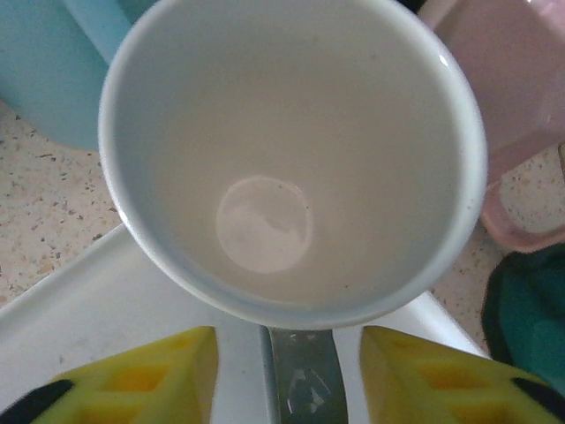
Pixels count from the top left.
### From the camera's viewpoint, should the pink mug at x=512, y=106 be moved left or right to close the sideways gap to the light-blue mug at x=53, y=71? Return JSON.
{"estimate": "left"}

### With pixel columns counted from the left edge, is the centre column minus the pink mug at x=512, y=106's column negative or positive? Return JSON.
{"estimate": "negative"}

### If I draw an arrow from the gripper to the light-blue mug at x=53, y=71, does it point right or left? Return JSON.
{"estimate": "left"}

